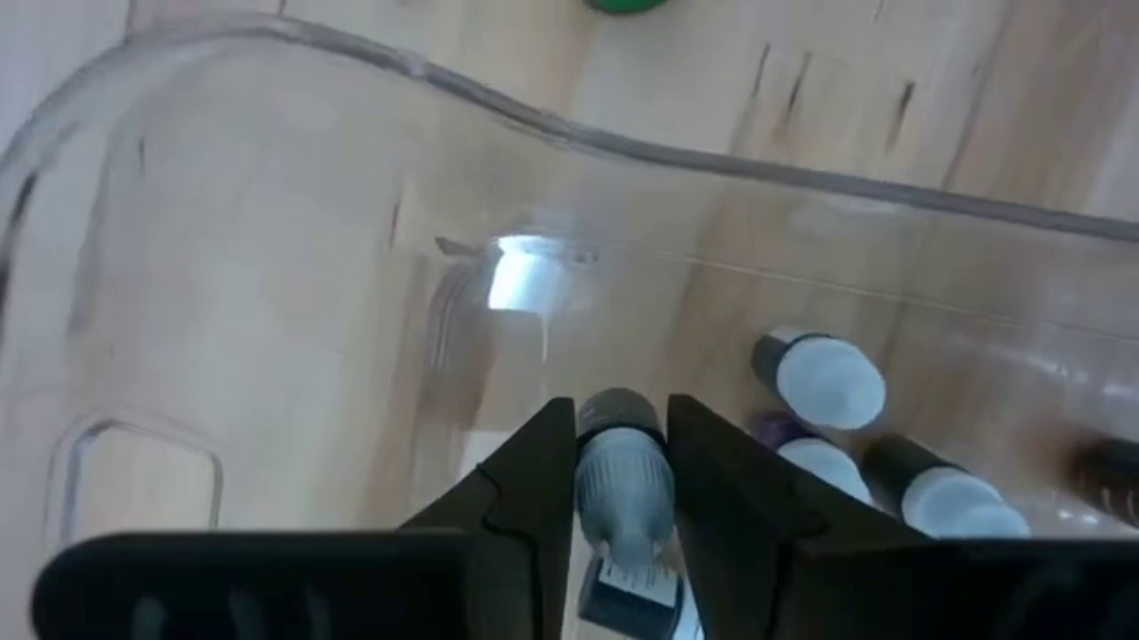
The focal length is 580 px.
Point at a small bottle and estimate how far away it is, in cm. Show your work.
Location: (812, 367)
Edge pixels: (789, 408), (850, 343)
Size in pixels = √((850 - 789)² + (408 - 343)²) = 89 px
Actual size ≈ 1.8 cm
Depth = focal length · actual size / size in pixels = 580 · 1.8 / 89 = 11.7 cm
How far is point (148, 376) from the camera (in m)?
0.17
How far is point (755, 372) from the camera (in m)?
0.15
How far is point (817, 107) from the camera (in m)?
0.15
